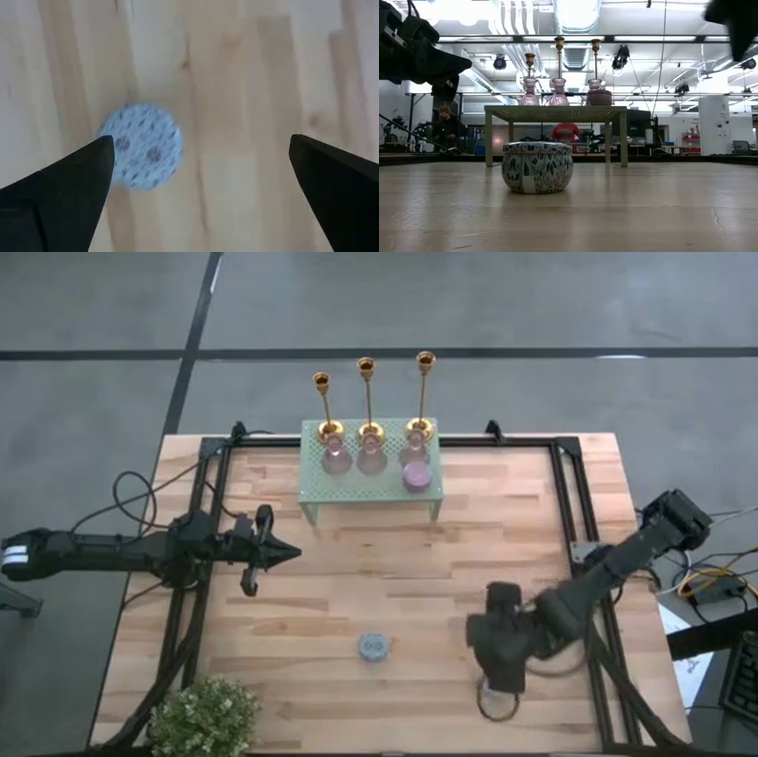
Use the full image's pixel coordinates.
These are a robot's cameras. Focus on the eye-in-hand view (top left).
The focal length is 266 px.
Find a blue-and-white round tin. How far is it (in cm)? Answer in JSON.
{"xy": [141, 146], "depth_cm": 18.8}
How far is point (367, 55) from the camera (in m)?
0.226
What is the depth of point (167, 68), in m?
0.225
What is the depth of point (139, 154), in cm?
18.9
